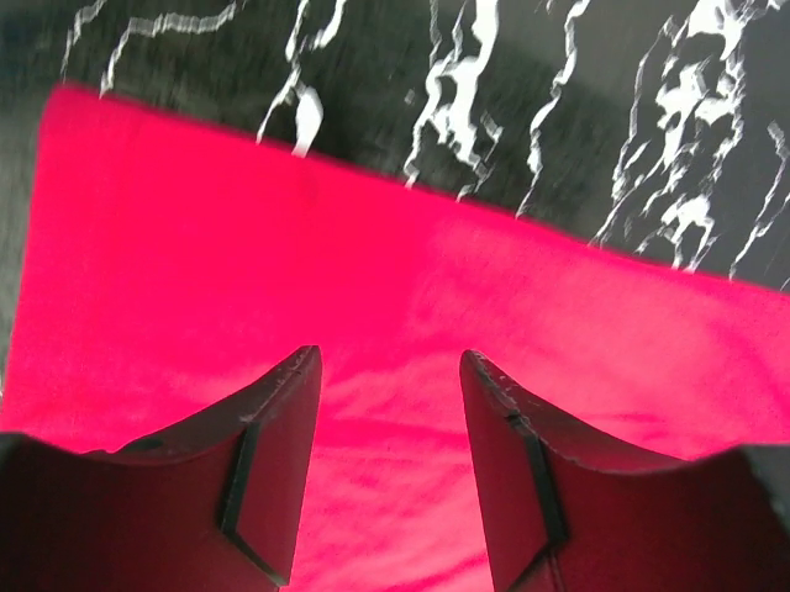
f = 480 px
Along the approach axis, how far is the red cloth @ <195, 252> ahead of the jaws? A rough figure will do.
4 cm along the approach axis.
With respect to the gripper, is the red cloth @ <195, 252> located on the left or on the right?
Left for the red cloth @ <195, 252>.
